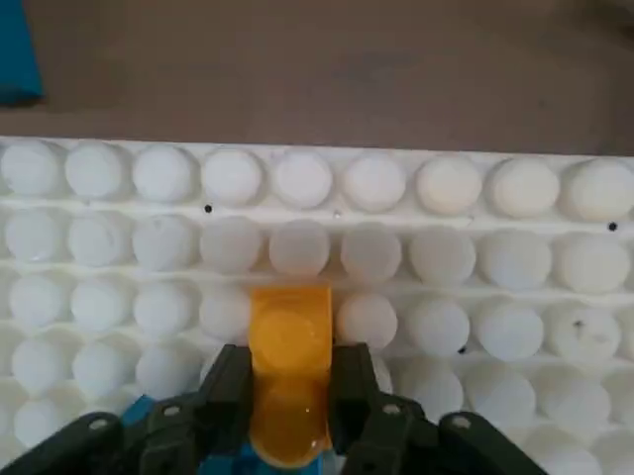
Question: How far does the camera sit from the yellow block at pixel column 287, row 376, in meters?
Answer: 0.123

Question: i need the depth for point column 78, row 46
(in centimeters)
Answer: 20.4

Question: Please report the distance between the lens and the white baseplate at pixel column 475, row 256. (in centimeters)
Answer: 16.6

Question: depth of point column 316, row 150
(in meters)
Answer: 0.168

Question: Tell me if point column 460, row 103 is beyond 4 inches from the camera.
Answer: yes

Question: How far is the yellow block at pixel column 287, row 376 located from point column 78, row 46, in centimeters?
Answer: 20.7

